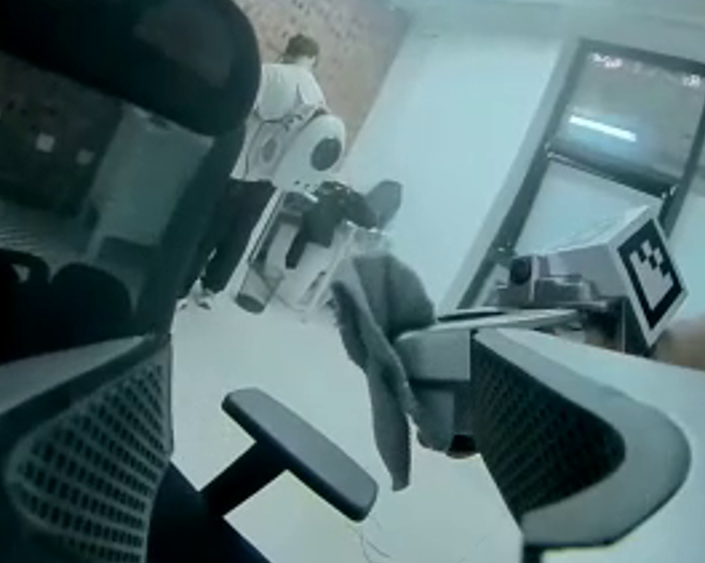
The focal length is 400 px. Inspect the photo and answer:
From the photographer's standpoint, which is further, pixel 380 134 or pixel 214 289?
pixel 380 134

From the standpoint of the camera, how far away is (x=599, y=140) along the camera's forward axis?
2.351m

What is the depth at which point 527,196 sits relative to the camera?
264.0 cm

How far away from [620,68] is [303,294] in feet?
8.830

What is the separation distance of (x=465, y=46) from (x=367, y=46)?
797 mm

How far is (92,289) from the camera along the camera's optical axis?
459 mm

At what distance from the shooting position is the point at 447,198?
2.726 metres

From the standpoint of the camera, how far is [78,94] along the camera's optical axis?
33.4 centimetres

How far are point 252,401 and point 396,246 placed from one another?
95.01 inches

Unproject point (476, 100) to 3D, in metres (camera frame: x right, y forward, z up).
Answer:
(0.914, 2.608, 1.247)

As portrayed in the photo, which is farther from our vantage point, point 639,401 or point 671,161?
point 671,161

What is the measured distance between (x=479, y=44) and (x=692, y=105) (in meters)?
1.556

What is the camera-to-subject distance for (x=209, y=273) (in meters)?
2.203

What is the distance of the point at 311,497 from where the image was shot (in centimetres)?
143.8

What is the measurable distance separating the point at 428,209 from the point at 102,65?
261.6 cm

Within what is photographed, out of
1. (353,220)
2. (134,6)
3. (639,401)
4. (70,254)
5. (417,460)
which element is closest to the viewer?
(639,401)

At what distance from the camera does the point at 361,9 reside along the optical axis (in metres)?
2.605

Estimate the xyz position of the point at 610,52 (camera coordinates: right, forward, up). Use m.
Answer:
(1.867, 2.255, 1.472)

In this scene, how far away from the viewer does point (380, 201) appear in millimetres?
2872

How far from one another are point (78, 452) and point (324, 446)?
53.3 centimetres

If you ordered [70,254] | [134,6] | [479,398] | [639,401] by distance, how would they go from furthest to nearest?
[70,254] > [134,6] > [479,398] > [639,401]

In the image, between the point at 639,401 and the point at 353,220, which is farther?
the point at 353,220

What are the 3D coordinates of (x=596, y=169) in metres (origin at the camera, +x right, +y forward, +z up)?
(1.608, 2.364, 0.639)
